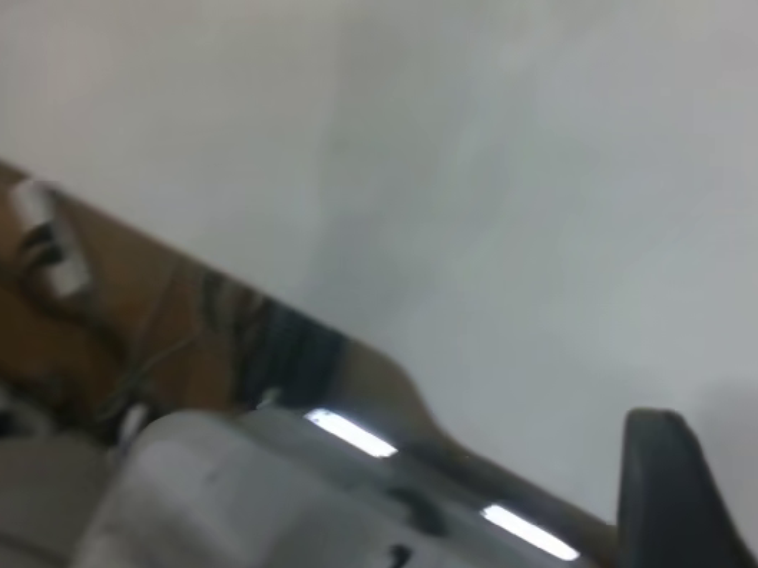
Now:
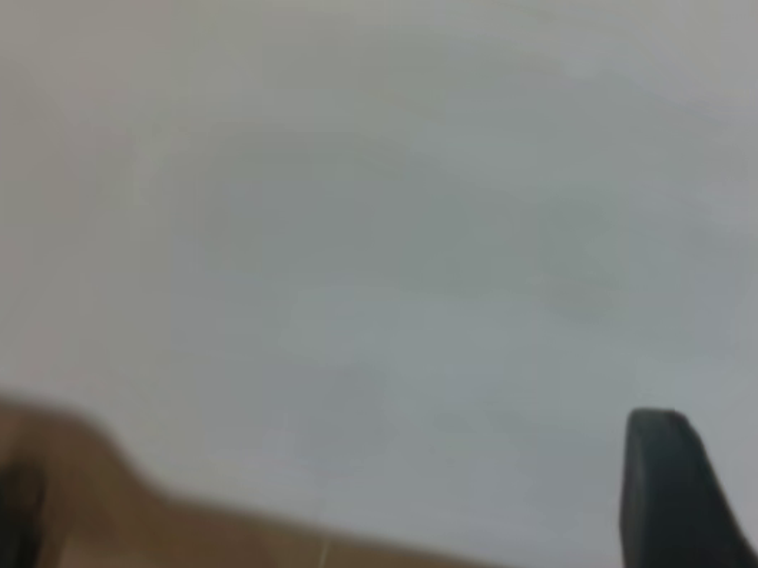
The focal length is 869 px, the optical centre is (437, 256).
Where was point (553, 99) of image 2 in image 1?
out of view
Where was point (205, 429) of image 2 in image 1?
[475, 417]
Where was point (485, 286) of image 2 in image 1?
[753, 331]
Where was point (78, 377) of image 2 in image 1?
[377, 351]
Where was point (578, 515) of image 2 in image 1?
out of view
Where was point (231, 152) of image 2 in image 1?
[522, 156]
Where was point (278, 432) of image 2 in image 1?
[536, 433]
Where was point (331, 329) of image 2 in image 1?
[594, 347]
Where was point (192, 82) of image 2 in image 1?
[494, 78]
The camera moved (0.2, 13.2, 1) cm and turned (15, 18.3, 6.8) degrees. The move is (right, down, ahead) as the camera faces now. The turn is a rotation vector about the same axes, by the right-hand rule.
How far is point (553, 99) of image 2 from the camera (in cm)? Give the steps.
Same point in image 1: out of view, so can't triangulate
Estimated depth ≈ 48.3 cm
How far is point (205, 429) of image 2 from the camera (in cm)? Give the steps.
Same point in image 1: (475, 417)
Lens distortion: small
Corrected for the turn = (475, 417) rotated by (-15, -18.3, -6.8) degrees = (217, 694)
Shift in y = 694 - 429 = 265 px
Pixels from centre = 694 - 256 = 438 px
Depth = (focal length · move down - pixels from centre · move ahead) / shift = (869 · 13.2 - 438 · 1) / 265 = (11470.8 - 438) / 265 = 11032.8 / 265 = 41.6 cm
